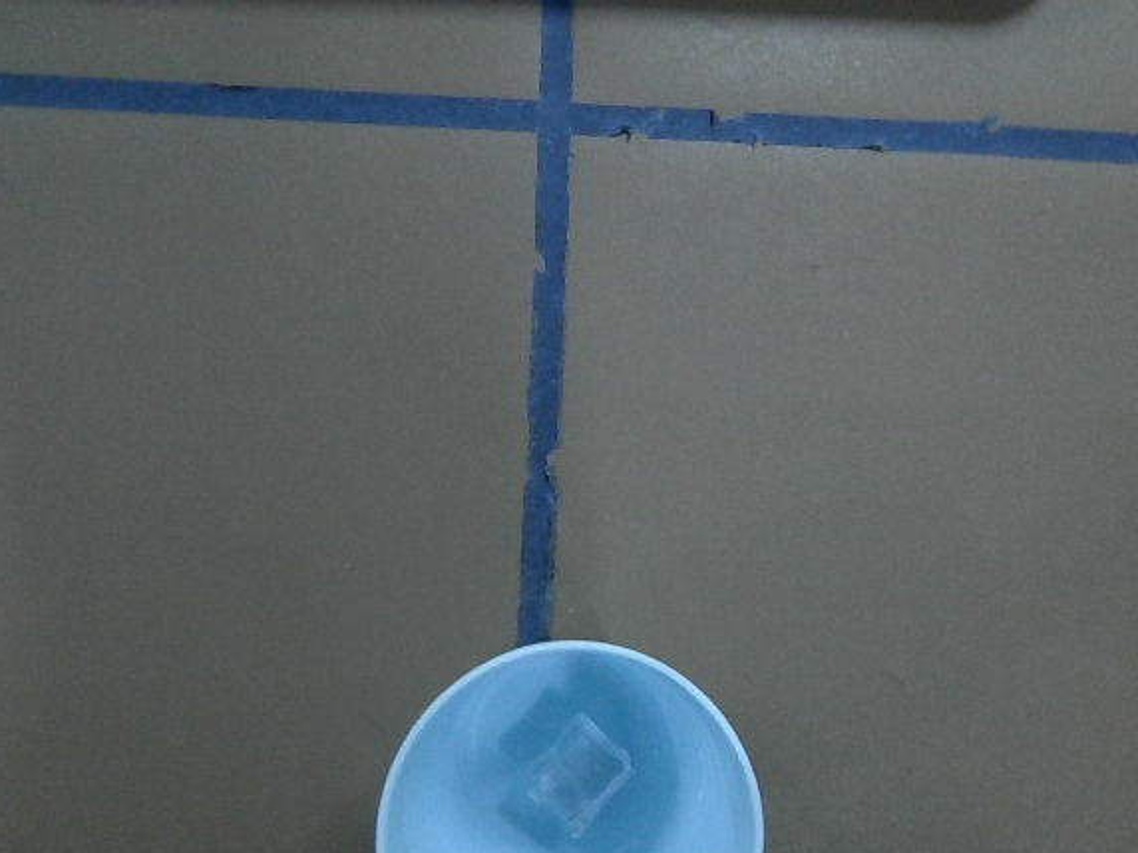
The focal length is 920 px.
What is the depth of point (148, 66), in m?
0.27
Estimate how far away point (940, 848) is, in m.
0.27
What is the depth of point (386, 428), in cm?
26.8
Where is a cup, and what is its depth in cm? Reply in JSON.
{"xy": [575, 784], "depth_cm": 25.3}
